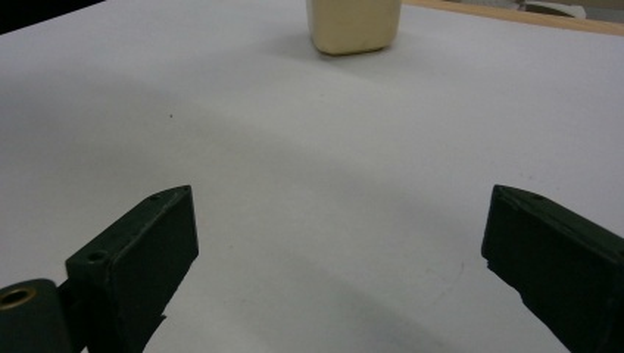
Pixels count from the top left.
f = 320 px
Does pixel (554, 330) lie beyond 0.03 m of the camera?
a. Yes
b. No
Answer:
a
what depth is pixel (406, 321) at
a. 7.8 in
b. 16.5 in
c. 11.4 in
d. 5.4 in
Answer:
d
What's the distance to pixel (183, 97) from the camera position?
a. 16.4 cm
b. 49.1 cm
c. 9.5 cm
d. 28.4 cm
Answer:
d
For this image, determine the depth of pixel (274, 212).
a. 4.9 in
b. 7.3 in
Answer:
b
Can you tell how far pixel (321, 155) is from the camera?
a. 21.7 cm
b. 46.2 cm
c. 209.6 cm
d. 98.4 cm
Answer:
a
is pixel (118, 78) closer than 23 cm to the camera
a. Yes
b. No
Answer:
b
